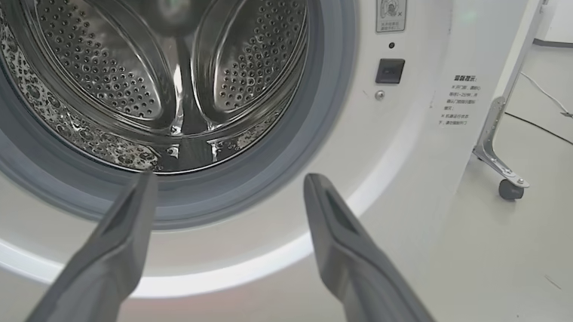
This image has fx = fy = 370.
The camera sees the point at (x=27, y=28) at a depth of 284 millimeters.
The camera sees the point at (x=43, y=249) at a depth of 328 millimeters.
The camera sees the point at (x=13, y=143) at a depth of 274 millimeters.
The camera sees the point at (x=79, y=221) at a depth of 324 millimeters.
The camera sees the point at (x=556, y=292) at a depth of 773 millimeters.
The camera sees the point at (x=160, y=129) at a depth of 341 millimeters.
